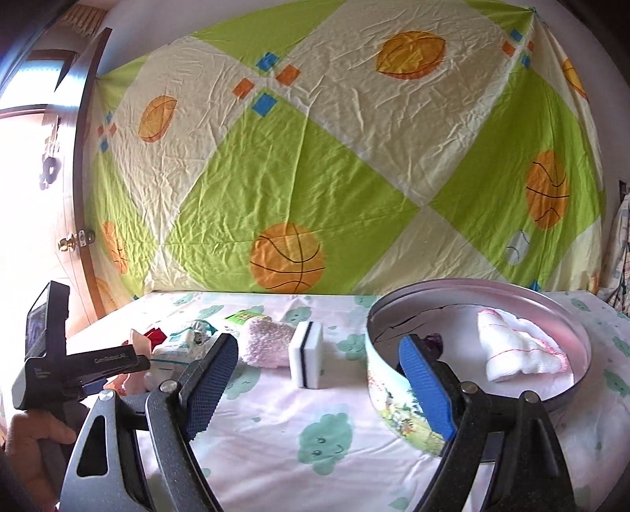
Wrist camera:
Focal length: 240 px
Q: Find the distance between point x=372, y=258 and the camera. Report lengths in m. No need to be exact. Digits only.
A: 0.43
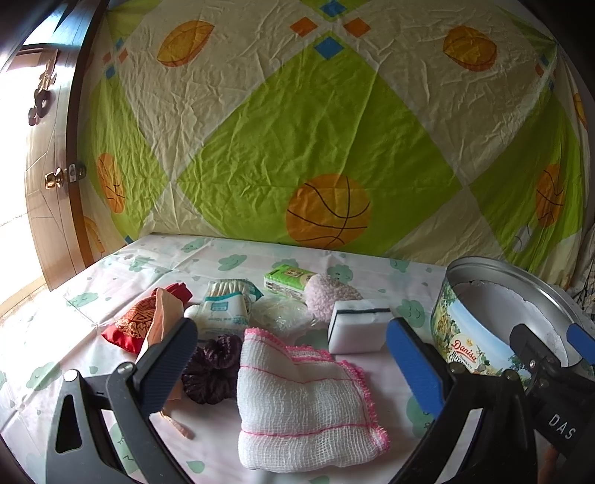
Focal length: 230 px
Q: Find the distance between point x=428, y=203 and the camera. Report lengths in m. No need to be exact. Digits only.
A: 0.34
